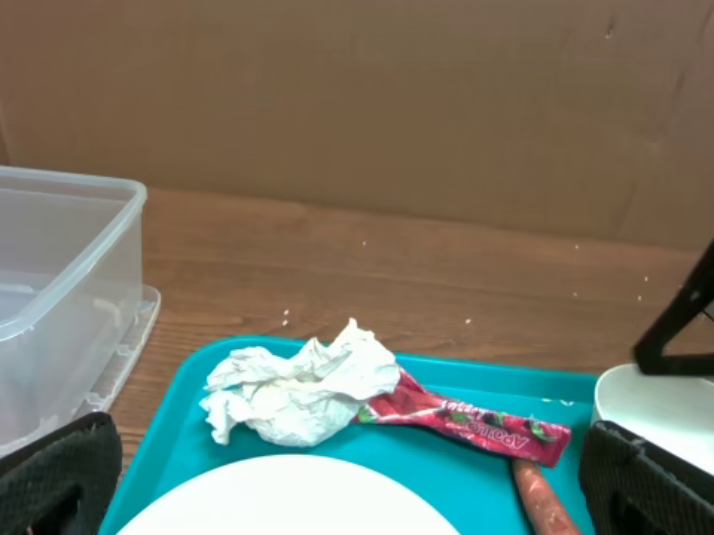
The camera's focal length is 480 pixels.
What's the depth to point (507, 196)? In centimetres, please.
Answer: 60.8 cm or so.
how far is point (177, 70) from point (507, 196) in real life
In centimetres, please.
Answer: Best guess: 42.1 cm.
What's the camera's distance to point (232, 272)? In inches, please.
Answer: Its depth is about 17.9 in.
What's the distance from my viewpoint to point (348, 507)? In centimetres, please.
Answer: Close to 24.4 cm.
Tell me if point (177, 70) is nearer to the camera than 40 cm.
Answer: no
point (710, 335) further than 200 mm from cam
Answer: yes
